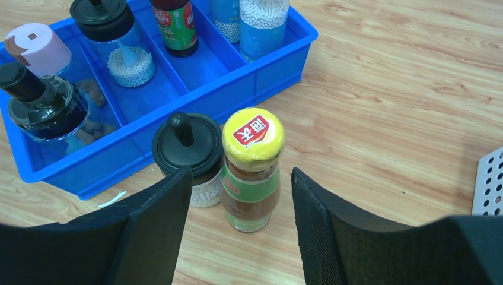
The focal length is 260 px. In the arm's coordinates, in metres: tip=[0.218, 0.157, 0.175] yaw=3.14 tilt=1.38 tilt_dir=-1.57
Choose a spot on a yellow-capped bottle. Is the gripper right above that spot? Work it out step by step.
Yellow-capped bottle: at (254, 133)
Spot straight below the gripper: (239, 174)
Gap right in the picture ≈ 0.008 m
Gap up in the picture ≈ 0.011 m
Picture right, in the arm's axes = (cos(yaw), sin(yaw)) = (cos(3.14), sin(3.14)) = (-1.000, 0.002)
Picture up, in the arm's axes = (-sin(yaw), cos(yaw)) = (-0.002, -1.000)
Move = gap right × picture right + gap up × picture up = 0.008 × (-1.000, 0.002) + 0.011 × (-0.002, -1.000) = (-0.008, -0.011) m
Target = tip + move = (0.218, 0.157) + (-0.008, -0.011) = (0.210, 0.146) m
Length of the move = √((-0.008)² + (-0.011)²) = 0.014 m
Lined up (within 0.02 m)? 0.014 < 0.02, so yes
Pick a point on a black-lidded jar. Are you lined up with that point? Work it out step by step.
Black-lidded jar: at (187, 145)
Spot straight below the gripper: (239, 174)
Gap right in the picture ≈ -0.044 m
Gap up in the picture ≈ 0.044 m
Picture right, in the arm's axes = (cos(yaw), sin(yaw)) = (cos(3.14), sin(3.14)) = (-1.000, 0.002)
Picture up, in the arm's axes = (-sin(yaw), cos(yaw)) = (-0.002, -1.000)
Move = gap right × picture right + gap up × picture up = -0.044 × (-1.000, 0.002) + 0.044 × (-0.002, -1.000) = (0.044, -0.044) m
Target = tip + move = (0.218, 0.157) + (0.044, -0.044) = (0.262, 0.113) m
Length of the move = √(0.044² + (-0.044)²) = 0.062 m
Lined up (within 0.02 m)? 0.062 ≥ 0.02, so no
